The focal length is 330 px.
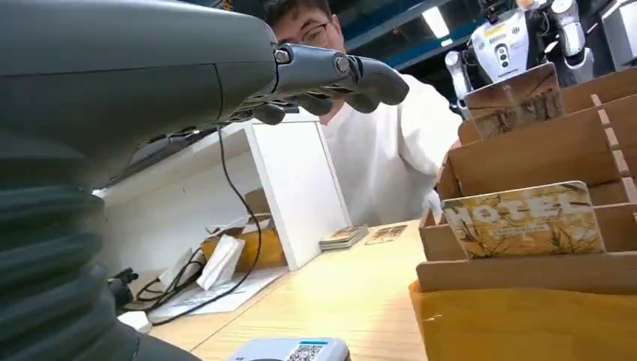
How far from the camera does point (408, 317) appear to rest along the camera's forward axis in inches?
10.18
